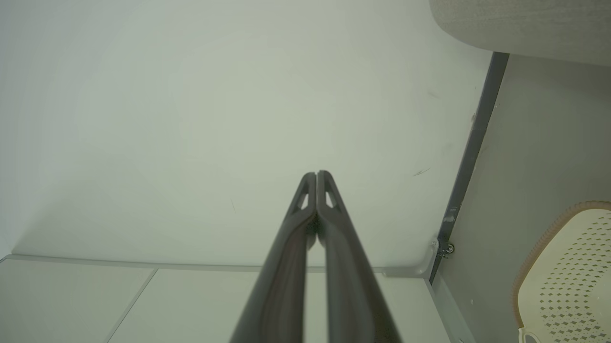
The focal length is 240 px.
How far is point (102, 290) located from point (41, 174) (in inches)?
20.12

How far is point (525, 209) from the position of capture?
599 mm

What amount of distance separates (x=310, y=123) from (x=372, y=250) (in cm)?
63.5

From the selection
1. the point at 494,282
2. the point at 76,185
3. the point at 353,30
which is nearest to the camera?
the point at 353,30

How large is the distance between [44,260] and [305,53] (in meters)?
1.51

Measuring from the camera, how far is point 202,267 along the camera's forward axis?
1.07m

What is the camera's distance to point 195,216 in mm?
934

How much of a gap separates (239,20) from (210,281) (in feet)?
3.15

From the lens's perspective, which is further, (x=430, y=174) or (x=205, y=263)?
(x=205, y=263)

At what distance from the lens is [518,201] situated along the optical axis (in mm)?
621

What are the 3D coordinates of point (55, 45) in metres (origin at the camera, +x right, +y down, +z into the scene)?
(-0.702, -0.402, 0.613)

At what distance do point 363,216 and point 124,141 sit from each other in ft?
2.94

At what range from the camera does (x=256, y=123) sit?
742mm

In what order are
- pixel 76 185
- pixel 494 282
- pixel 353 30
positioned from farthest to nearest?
pixel 76 185, pixel 494 282, pixel 353 30

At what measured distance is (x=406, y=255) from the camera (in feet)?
3.42

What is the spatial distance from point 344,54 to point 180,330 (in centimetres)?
105.2

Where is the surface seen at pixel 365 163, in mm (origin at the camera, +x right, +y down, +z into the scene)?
(208, -90, 815)

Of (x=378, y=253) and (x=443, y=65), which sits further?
(x=378, y=253)

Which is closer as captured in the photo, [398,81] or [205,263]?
[398,81]

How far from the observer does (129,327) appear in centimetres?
82.1

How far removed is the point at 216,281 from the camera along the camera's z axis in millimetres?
1005

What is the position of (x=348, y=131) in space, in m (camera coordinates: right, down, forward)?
(0.137, -0.185, 0.755)

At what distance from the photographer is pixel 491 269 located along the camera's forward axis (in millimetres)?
724
